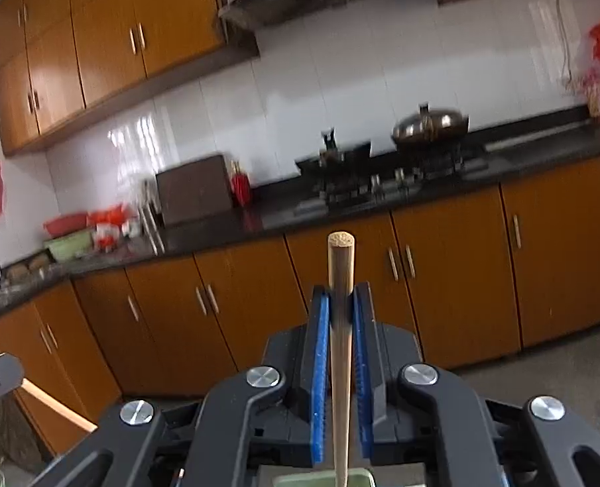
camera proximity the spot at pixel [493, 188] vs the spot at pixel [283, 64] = The spot at pixel [493, 188].
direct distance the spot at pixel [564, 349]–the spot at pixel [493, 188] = 0.73 metres.
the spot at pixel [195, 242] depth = 1.60 metres.
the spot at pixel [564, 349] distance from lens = 1.32 metres.
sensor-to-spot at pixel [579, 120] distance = 1.52 metres.
